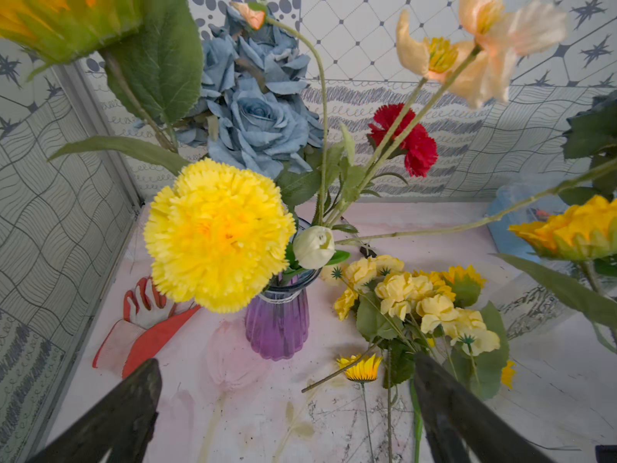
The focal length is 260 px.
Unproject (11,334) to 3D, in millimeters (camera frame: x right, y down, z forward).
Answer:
(-409, 133, 327)

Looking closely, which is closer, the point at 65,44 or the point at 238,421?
the point at 65,44

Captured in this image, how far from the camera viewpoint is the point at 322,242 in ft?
0.684

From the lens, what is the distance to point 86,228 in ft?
1.535

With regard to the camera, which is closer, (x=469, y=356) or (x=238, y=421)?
(x=238, y=421)

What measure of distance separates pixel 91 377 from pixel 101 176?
1.190 ft

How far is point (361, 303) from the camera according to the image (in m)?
0.440

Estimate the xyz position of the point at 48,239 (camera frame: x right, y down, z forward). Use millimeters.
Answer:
(-419, 11, 384)

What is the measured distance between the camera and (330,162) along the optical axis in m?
0.254

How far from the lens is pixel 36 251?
36.3 cm

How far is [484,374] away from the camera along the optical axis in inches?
15.92

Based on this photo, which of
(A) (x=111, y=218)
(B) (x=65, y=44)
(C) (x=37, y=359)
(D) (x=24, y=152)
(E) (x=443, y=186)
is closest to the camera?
(B) (x=65, y=44)

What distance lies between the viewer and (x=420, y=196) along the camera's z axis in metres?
0.725

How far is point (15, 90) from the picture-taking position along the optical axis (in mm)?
328

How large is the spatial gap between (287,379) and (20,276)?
0.411m

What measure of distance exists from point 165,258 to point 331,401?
0.369 meters

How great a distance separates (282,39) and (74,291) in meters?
0.531

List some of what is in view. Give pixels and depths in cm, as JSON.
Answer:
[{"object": "red glove", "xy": [147, 321], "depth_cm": 41.6}]
